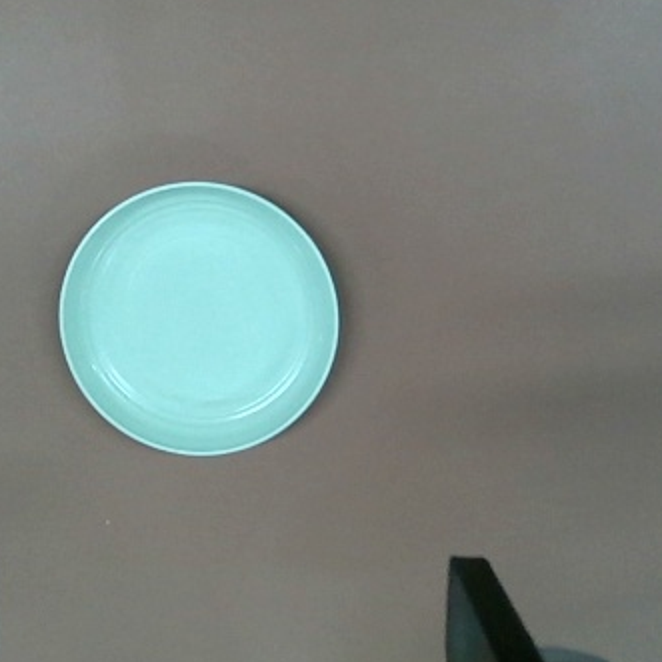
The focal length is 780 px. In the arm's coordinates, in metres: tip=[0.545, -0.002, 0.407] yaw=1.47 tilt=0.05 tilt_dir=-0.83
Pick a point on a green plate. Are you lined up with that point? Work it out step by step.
Green plate: at (201, 321)
Where the gripper would land: (277, 289)
Gap right in the image ≈ -0.056 m
Gap up in the image ≈ -0.024 m
Image right, in the arm's axes = (cos(yaw), sin(yaw)) = (cos(1.47), sin(1.47)) = (0.101, 0.995)
Image up, in the arm's axes = (-sin(yaw), cos(yaw)) = (-0.995, 0.101)
Move = gap right × image right + gap up × image up = -0.056 × (0.101, 0.995) + (-0.024) × (-0.995, 0.101) = (0.018, -0.058) m
Goal = tip + move = (0.545, -0.002) + (0.018, -0.058) = (0.563, -0.060) m
Distance to move = √(0.018² + (-0.058)²) = 0.061 m
Lined up (within 0.02 m)? 0.061 ≥ 0.02, so no
